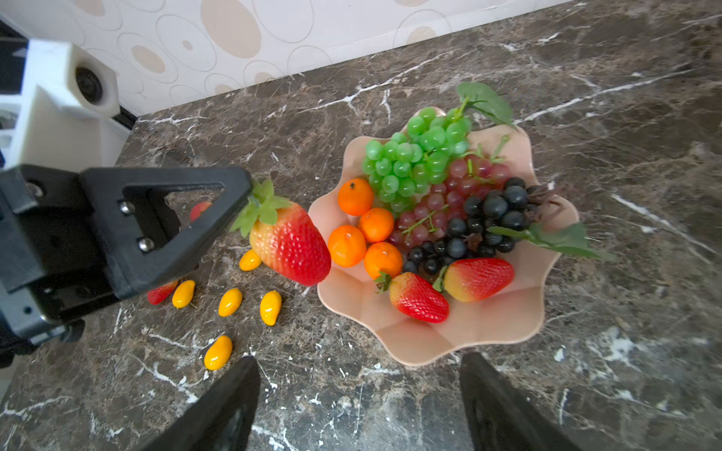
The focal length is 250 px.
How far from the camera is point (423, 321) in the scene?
0.248m

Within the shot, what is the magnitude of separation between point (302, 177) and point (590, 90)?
0.404m

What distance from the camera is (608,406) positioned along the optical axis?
0.695ft

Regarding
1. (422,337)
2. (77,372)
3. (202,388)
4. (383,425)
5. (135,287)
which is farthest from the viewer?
(77,372)

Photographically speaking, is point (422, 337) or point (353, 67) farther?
point (353, 67)

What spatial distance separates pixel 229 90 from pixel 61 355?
569 millimetres

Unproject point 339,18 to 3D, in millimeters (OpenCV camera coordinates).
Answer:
(-37, -335, 440)

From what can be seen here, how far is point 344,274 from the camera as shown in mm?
282

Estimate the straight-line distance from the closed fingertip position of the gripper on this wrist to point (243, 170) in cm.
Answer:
12.6

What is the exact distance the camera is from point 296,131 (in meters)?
0.455

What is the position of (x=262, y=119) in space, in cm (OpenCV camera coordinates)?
(-19.3, -19.1, 49.7)

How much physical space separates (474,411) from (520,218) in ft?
0.508

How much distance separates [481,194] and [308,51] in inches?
17.23

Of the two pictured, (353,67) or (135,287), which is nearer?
(135,287)

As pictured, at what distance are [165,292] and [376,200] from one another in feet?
1.172

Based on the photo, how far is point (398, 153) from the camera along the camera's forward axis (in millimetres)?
253

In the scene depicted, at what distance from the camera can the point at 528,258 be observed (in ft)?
0.758

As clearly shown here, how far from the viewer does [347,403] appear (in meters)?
0.273

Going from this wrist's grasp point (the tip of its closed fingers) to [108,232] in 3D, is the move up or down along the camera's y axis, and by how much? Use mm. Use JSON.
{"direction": "up", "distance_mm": 46}

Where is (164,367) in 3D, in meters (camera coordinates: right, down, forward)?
(-0.281, 0.194, 0.362)

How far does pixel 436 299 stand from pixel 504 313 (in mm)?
56

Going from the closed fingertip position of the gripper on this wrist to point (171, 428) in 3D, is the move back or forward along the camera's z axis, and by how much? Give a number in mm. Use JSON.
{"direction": "back", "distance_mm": 32}

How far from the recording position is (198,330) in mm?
367

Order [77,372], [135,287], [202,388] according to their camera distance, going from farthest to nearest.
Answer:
[77,372], [202,388], [135,287]

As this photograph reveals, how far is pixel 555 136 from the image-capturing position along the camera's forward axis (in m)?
0.307

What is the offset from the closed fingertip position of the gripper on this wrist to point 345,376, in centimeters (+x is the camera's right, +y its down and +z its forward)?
(-1.6, 11.1, 19.0)

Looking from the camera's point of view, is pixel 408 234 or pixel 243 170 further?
pixel 408 234
